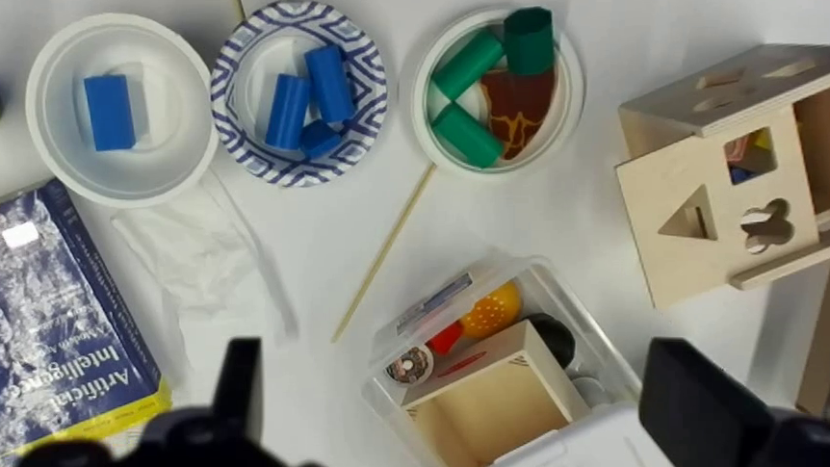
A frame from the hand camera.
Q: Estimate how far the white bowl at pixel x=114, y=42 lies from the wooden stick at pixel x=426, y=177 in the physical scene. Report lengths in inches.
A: About 11.8 inches.
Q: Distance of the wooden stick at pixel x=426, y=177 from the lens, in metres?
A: About 0.663 metres.
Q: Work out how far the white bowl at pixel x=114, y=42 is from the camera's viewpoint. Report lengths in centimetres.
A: About 59.3 centimetres.
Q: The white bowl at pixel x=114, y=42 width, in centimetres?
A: About 14.9 centimetres.
